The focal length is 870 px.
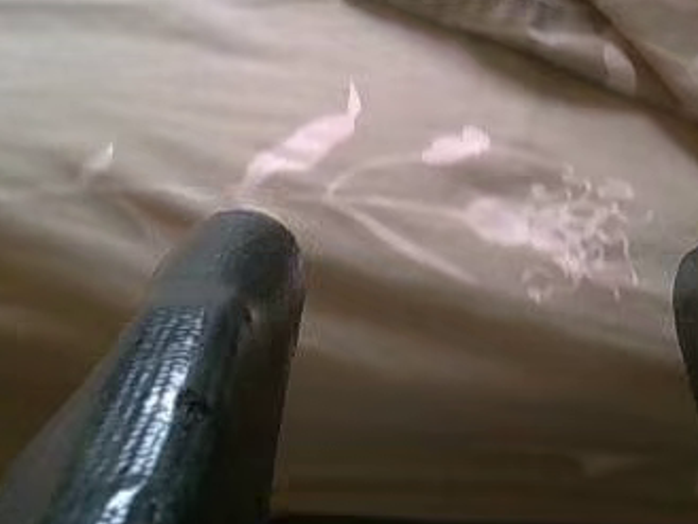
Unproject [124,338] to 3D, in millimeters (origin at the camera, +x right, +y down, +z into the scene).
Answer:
(-19, 6, 75)

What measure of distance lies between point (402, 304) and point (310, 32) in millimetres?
138

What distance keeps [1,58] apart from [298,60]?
0.427ft

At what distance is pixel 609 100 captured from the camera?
359mm

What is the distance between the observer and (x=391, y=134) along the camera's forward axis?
357 millimetres

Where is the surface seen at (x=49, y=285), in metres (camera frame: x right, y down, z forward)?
(-0.119, 0.009, 0.351)

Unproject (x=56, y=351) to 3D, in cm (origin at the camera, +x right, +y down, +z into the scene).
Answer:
(-12.0, 3.6, 36.2)

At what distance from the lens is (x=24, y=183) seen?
1.165ft

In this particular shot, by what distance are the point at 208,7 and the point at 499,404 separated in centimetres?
22.3

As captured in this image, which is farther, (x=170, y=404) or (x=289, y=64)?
(x=289, y=64)

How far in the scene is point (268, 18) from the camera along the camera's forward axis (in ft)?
1.29

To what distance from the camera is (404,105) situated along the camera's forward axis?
0.36 metres

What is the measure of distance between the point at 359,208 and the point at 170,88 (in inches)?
4.04

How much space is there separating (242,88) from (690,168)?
0.634 ft

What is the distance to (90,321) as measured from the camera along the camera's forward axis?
35.2cm

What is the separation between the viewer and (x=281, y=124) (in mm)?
363

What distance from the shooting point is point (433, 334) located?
0.33 m

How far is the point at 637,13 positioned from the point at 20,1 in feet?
0.92

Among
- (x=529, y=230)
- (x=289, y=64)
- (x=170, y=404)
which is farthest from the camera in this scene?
(x=289, y=64)

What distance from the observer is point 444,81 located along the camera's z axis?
37.0 centimetres

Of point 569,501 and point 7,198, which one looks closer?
point 7,198

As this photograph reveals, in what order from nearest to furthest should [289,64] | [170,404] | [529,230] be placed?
[170,404] < [529,230] < [289,64]
